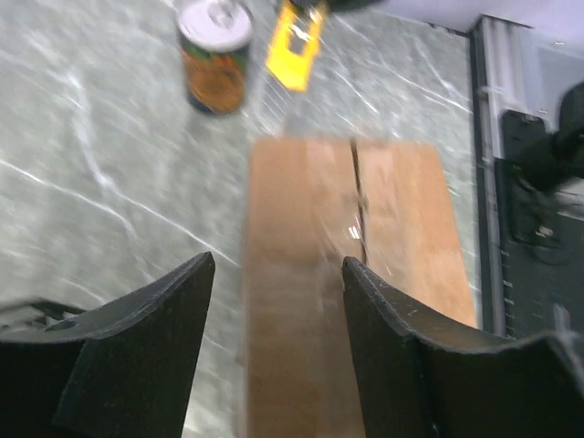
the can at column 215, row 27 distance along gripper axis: 276 mm
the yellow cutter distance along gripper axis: 101 mm
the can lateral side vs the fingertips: left
